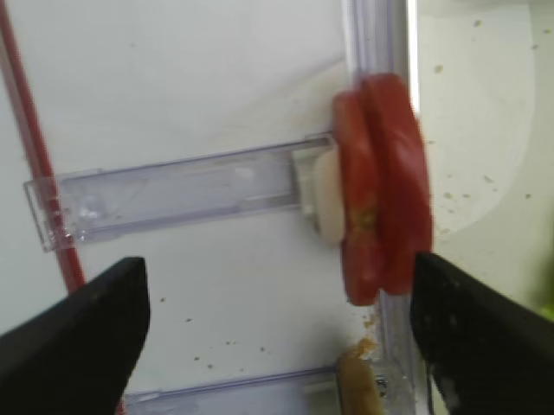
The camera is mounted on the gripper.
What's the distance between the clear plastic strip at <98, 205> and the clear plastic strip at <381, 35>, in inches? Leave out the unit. 6.5
